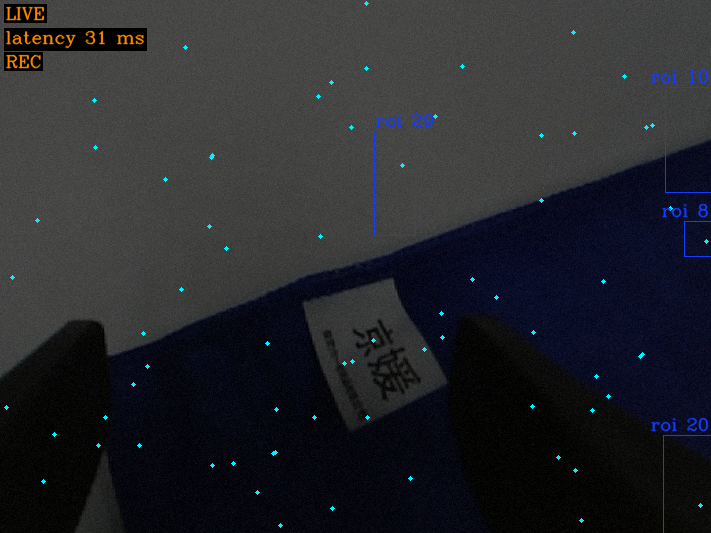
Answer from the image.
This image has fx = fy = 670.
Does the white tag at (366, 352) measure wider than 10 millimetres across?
yes
